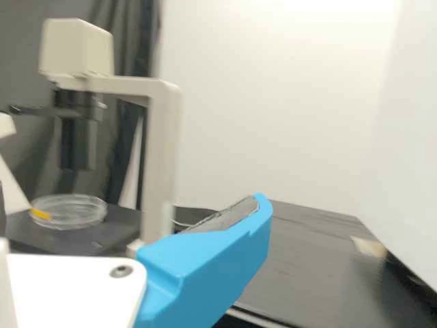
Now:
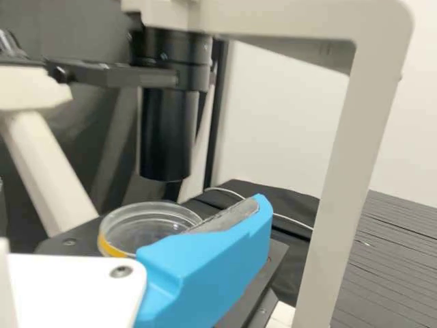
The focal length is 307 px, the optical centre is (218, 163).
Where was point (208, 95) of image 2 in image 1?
[135, 132]
